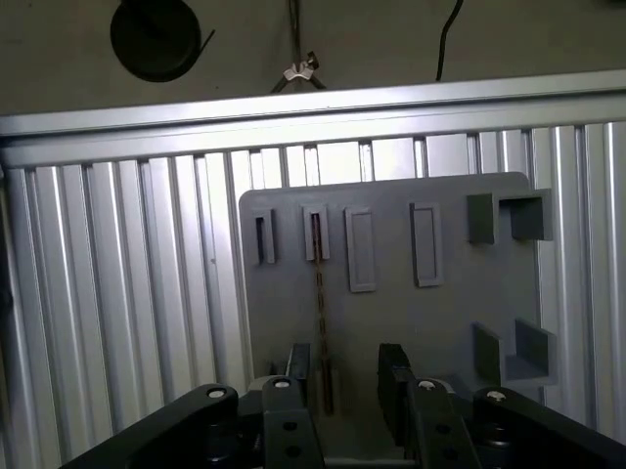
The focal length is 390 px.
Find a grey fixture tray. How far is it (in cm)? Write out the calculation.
Location: (431, 258)
Endpoints: (248, 316), (537, 294)
Size in pixels = √((537 - 248)² + (316 - 294)²) = 290 px
True size ≈ 21.1 cm
Distance from the camera = focal length · true size / size in pixels = 390 · 21.1 / 290 = 28.4 cm
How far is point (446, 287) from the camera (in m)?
0.276
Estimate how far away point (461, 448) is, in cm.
7.8
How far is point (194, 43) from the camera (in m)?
1.021
